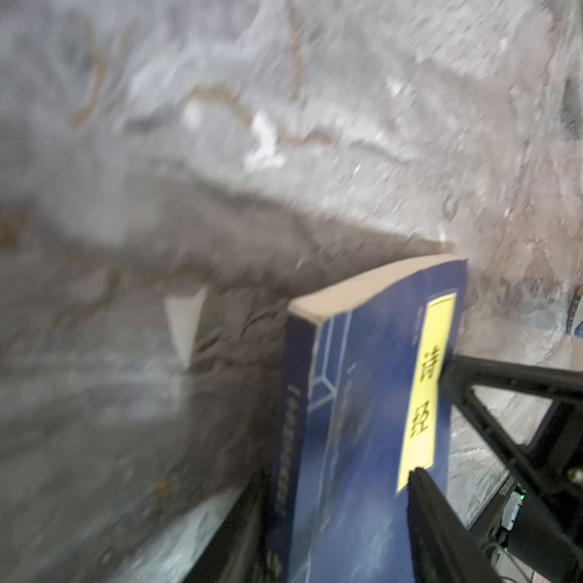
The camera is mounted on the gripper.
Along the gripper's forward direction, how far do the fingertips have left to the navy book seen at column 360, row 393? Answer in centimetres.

Approximately 1.1 cm.

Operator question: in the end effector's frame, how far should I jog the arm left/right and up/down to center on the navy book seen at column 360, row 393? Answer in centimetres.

0.6 cm to the right / 2.2 cm up.

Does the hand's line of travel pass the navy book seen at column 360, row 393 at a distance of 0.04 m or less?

yes

